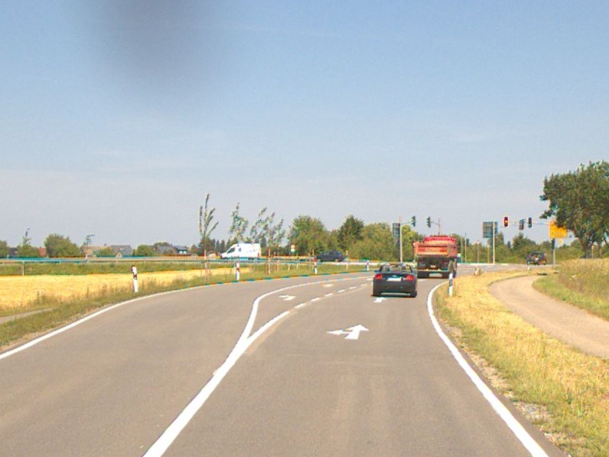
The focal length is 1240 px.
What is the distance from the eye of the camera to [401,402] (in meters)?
13.0

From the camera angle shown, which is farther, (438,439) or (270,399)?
(270,399)

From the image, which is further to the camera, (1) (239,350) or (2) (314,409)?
(1) (239,350)

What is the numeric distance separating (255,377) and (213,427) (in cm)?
455

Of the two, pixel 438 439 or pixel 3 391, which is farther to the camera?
pixel 3 391

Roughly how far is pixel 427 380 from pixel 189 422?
4773 millimetres

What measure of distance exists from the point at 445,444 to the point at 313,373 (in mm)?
6395

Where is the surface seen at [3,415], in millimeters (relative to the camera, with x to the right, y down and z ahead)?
(-2787, 1654, 11609)

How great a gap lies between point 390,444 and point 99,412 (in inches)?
131

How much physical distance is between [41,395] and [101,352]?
568 centimetres

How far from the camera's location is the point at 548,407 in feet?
42.7

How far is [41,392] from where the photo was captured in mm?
13728

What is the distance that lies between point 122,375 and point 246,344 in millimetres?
5865

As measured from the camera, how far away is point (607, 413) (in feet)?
38.4

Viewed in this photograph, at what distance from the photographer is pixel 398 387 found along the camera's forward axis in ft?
48.0

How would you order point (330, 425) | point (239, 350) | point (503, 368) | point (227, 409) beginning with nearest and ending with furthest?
point (330, 425), point (227, 409), point (503, 368), point (239, 350)

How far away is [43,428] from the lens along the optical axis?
10867 millimetres

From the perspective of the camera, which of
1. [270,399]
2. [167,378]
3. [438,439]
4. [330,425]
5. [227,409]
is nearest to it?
[438,439]

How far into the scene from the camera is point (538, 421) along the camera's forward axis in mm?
11762

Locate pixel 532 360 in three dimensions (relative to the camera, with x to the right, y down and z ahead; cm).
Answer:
(337, 185, 1808)

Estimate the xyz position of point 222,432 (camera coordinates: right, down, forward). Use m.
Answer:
(-0.72, 1.69, 10.78)

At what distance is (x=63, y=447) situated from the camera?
9.82 m

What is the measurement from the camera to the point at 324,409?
12306mm
